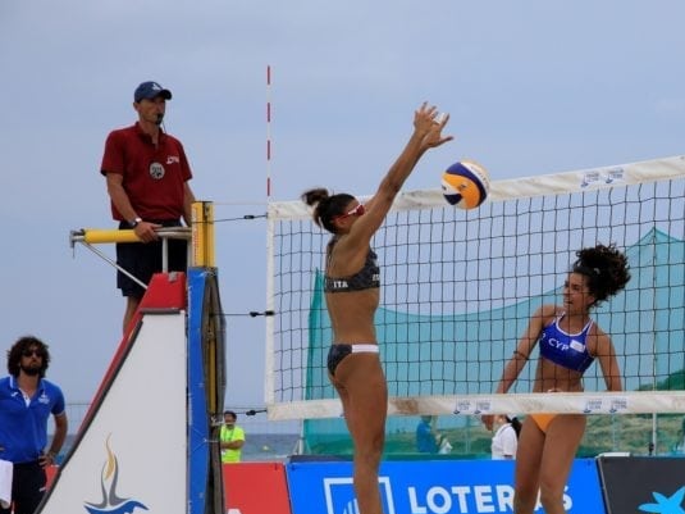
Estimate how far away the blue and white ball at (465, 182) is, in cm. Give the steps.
Opposite edges: (466, 160), (466, 210)
Actual size ~ 23.7 cm
Size in pixels = 210 - 160 = 50 px
Focal length ~ 2830 px
Distance from the camera = focal length * actual size / size in pixels = 2830 * 23.7 / 50 = 1341.4 cm
